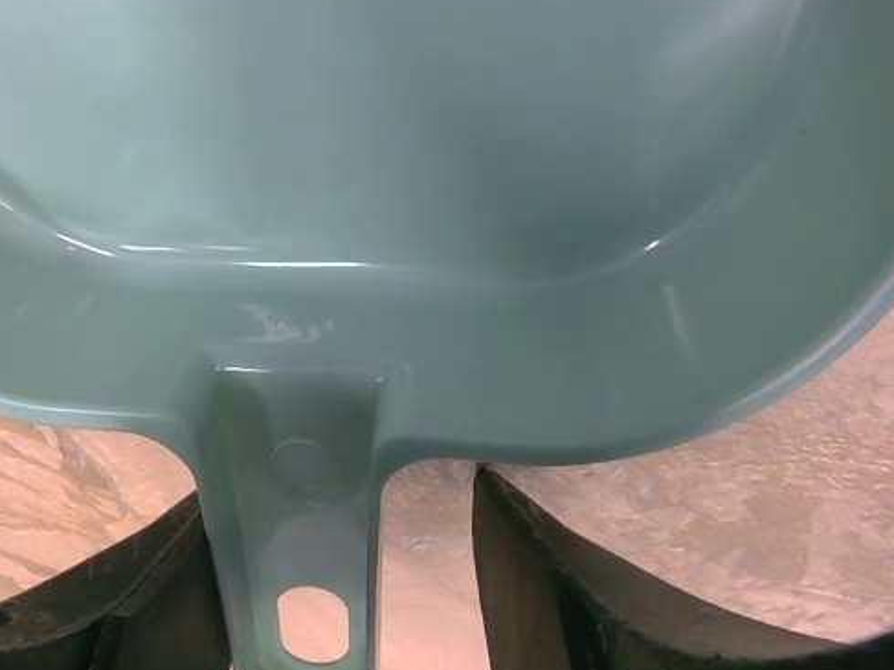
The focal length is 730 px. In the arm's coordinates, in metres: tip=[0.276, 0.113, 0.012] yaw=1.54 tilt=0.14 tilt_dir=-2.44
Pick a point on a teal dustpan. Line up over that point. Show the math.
Teal dustpan: at (320, 219)
Spot straight below the gripper: (358, 487)
Offset right in the image ≈ -0.007 m
Offset up in the image ≈ 0.059 m
Image right, in the arm's axes = (cos(yaw), sin(yaw)) = (cos(1.54), sin(1.54)) = (0.031, 1.000)
Image up, in the arm's axes = (-sin(yaw), cos(yaw)) = (-1.000, 0.031)
Move = offset right × image right + offset up × image up = -0.007 × (0.031, 1.000) + 0.059 × (-1.000, 0.031) = (-0.059, -0.005) m
Goal = tip + move = (0.276, 0.113) + (-0.059, -0.005) = (0.217, 0.108) m
Length of the move = √((-0.059)² + (-0.005)²) = 0.059 m
Lined up before the move (within 0.02 m)? 0.059 ≥ 0.02, so no
